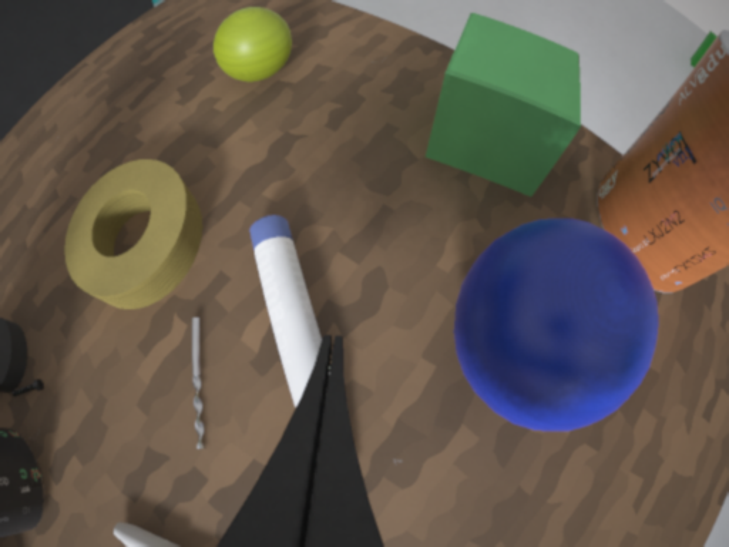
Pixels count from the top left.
Check whether the ball located at (556, 325) lies at a greater depth than the can located at (678, 181).
Answer:
no
Camera-to-spot at (462, 178) range in inches?
Answer:
6.4 inches
For this image, is the bolt located at (30, 388) less than 11 inches away from the camera?
Answer:
yes
If I'm looking through this camera, how far away is the block located at (506, 104) in inches?
Answer:
4.7 inches
For this photo, is the spot at (591, 106) or the marker located at (286, 301) closer to the camera?
Answer:
the marker located at (286, 301)
